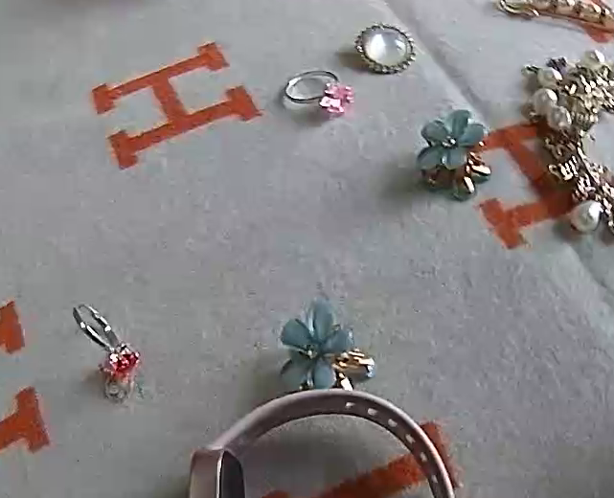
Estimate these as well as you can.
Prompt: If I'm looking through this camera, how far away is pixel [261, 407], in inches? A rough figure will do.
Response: Approximately 5 in.

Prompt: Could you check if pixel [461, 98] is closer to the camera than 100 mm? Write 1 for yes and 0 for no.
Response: 0

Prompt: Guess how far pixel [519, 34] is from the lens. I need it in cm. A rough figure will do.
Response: The depth is 20 cm.

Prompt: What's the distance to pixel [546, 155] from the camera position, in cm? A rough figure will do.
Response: 17 cm.

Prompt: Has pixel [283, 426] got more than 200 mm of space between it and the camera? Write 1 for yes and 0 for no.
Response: 0

